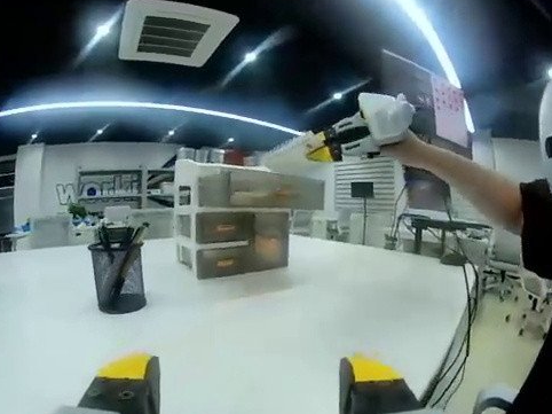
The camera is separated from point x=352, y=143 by 15.1 in.
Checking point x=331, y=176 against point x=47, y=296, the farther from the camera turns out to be point x=331, y=176.
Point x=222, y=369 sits 7.0 in from the camera.
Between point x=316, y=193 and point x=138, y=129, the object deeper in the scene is point x=138, y=129.
